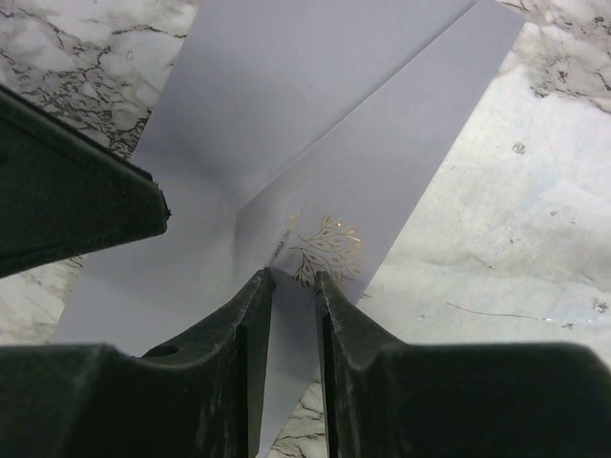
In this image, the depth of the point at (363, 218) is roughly 0.15 meters.
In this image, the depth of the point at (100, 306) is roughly 0.17 meters.
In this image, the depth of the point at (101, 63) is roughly 0.15 meters.
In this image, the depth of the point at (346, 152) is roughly 0.15 meters.
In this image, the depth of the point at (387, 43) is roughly 0.14 meters.
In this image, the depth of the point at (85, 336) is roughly 0.17 meters.
